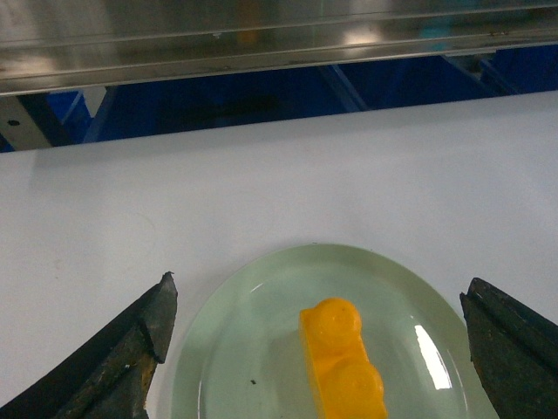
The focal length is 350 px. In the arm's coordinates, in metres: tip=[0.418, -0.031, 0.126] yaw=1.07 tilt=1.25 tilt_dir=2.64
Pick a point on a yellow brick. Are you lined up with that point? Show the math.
Yellow brick: at (342, 367)
Spot straight below the gripper: (306, 391)
Error right in the image ≈ 0.017 m
Error up in the image ≈ 0.007 m
Image right, in the arm's axes = (cos(yaw), sin(yaw)) = (cos(1.07), sin(1.07)) = (0.480, 0.877)
Image up, in the arm's axes = (-sin(yaw), cos(yaw)) = (-0.877, 0.480)
Move = error right × image right + error up × image up = 0.017 × (0.480, 0.877) + 0.007 × (-0.877, 0.480) = (0.002, 0.018) m
New position = tip + move = (0.418, -0.031) + (0.002, 0.018) = (0.420, -0.013) m
Distance to move = √(0.002² + 0.018²) = 0.018 m
Lined up (within 0.02 m)? 0.018 < 0.02, so yes
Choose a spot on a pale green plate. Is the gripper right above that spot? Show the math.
Pale green plate: at (235, 350)
Spot straight below the gripper: (306, 391)
Error right in the image ≈ -0.042 m
Error up in the image ≈ 0.033 m
Image right, in the arm's axes = (cos(yaw), sin(yaw)) = (cos(1.07), sin(1.07)) = (0.480, 0.877)
Image up, in the arm's axes = (-sin(yaw), cos(yaw)) = (-0.877, 0.480)
Move = error right × image right + error up × image up = -0.042 × (0.480, 0.877) + 0.033 × (-0.877, 0.480) = (-0.049, -0.021) m
New position = tip + move = (0.418, -0.031) + (-0.049, -0.021) = (0.369, -0.052) m
Distance to move = √((-0.049)² + (-0.021)²) = 0.053 m
Lined up (within 0.02 m)? 0.053 ≥ 0.02, so no
